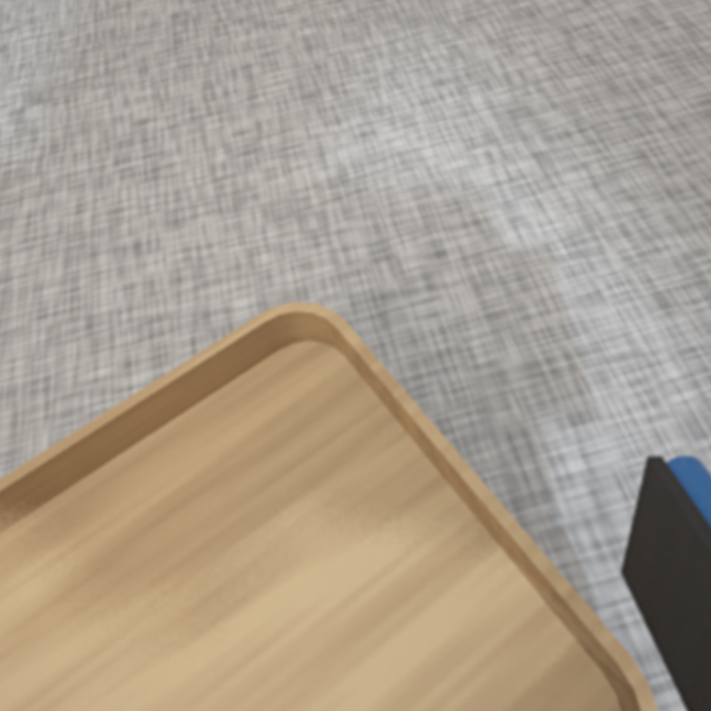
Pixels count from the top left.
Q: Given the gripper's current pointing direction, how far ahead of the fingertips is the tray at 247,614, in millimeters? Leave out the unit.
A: 21
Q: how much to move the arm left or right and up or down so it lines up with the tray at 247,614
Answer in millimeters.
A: left by 11, down by 47
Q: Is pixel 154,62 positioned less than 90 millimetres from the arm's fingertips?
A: No.
